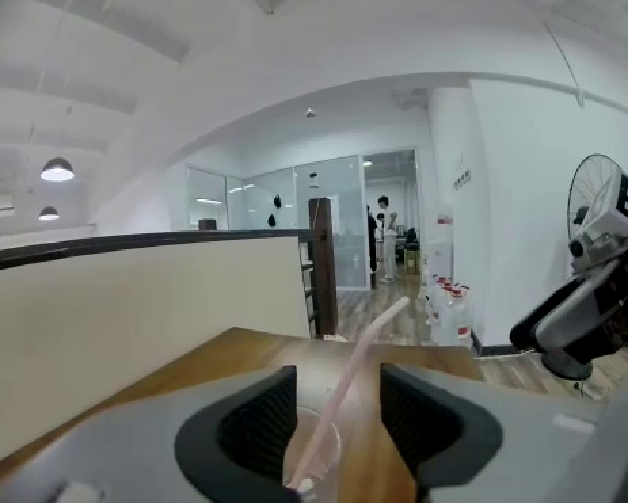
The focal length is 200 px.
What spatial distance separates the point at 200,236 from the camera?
52.2cm

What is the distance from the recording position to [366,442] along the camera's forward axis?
0.563 ft

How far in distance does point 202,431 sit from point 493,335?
5.974ft

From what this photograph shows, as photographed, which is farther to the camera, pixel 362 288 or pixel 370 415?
pixel 362 288

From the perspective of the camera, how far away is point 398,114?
2.900 meters

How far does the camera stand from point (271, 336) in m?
0.489

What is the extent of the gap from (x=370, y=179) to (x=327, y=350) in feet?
12.808

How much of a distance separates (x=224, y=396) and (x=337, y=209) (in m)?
3.580

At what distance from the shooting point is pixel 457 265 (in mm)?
1900

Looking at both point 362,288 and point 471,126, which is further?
point 362,288

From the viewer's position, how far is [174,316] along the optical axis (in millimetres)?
427

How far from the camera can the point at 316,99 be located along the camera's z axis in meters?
1.568

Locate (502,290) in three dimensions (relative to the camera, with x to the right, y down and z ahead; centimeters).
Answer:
(132.9, 26.1, 107.0)

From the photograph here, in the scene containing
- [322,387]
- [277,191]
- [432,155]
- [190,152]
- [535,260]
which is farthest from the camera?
[277,191]

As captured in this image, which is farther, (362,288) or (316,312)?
(362,288)

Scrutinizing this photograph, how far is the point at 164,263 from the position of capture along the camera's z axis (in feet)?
1.388

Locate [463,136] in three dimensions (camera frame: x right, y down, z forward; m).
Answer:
(1.287, -1.080, 1.428)

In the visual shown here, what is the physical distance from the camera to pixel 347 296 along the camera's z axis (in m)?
3.233

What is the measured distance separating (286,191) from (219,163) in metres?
1.350

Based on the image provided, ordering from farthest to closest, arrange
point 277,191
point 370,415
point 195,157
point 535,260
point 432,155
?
point 277,191 > point 195,157 > point 432,155 > point 535,260 > point 370,415

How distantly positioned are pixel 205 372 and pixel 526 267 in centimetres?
182.4

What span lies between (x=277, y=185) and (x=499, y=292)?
3.829 metres

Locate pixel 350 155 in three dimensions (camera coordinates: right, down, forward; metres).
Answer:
(0.579, -1.638, 3.281)
